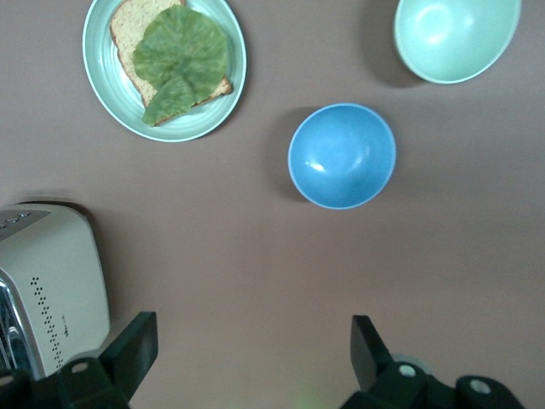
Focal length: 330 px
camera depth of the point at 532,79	44 cm
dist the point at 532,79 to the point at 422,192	20 cm
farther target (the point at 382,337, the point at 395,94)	the point at 382,337
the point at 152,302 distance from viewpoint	55 cm
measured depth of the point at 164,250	52 cm
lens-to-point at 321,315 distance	56 cm
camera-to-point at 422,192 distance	49 cm
